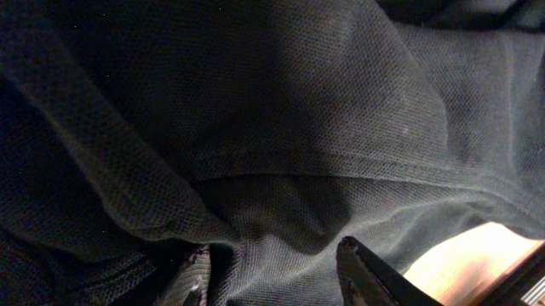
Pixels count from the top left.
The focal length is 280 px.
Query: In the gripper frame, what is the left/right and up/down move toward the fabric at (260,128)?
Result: left 0.2 inches; up 1.5 inches
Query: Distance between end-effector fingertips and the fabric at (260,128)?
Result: 1.7 inches
